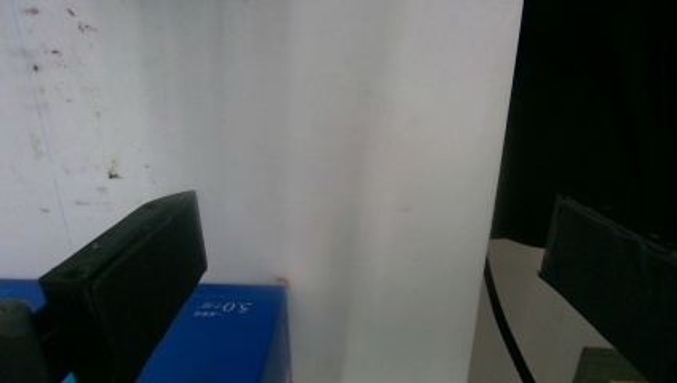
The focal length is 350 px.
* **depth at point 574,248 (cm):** 8.1
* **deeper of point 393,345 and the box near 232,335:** point 393,345
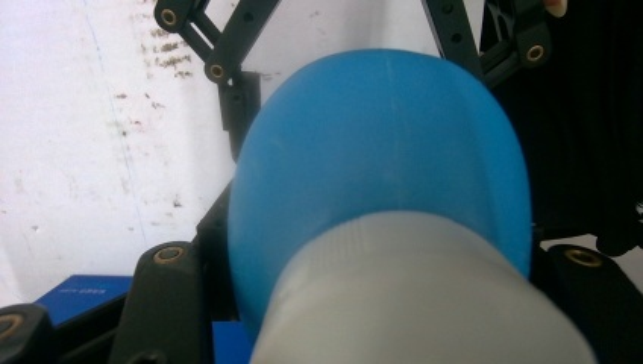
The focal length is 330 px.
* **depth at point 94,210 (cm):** 31.2
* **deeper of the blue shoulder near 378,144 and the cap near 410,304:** blue shoulder
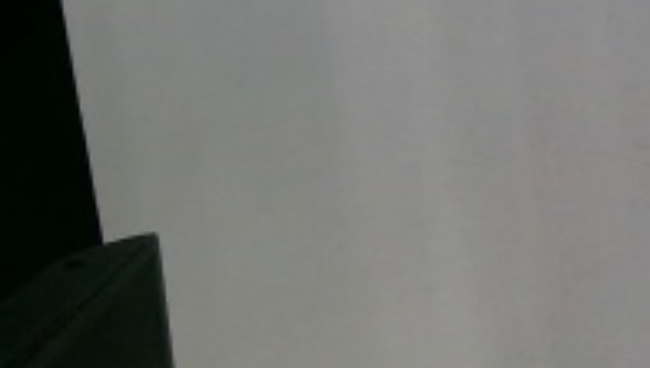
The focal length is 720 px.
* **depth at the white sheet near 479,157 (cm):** 25.3
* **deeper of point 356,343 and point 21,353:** point 356,343
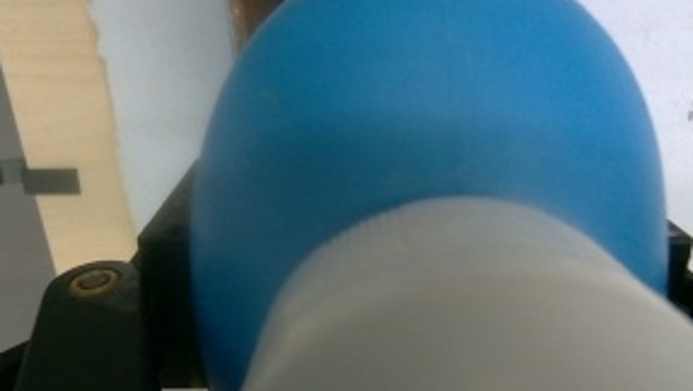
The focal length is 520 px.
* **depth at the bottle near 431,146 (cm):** 7.8
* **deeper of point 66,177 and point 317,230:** point 66,177
